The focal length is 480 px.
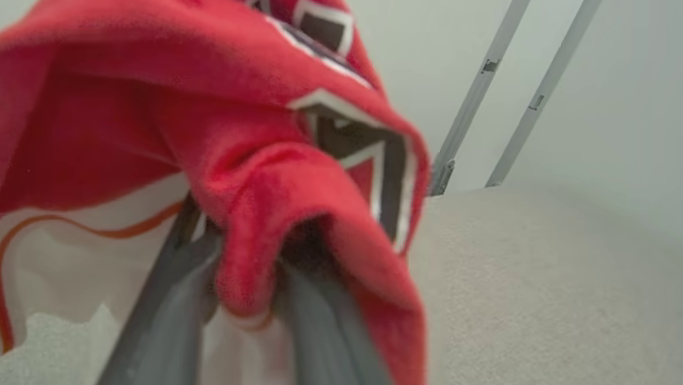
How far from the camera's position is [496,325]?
1.699ft

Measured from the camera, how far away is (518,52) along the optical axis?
115.5cm

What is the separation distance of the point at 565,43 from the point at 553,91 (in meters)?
0.11

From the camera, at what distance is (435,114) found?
3.822ft

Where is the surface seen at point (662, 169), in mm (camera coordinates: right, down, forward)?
(583, -46, 974)

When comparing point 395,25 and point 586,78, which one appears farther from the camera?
point 586,78

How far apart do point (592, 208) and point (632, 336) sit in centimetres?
35.4

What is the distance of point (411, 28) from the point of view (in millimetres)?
921

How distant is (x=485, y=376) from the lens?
45.1cm

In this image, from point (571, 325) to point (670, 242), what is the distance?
1.792 feet

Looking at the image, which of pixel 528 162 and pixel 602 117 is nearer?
pixel 602 117

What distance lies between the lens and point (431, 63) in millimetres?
1034

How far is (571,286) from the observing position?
0.64 metres

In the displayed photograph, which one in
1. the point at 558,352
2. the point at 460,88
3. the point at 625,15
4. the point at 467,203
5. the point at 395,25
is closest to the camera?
the point at 558,352

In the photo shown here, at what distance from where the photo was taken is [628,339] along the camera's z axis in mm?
584

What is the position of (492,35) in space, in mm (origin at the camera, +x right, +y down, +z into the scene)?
(334, -354, 1113)

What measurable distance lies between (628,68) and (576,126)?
150mm
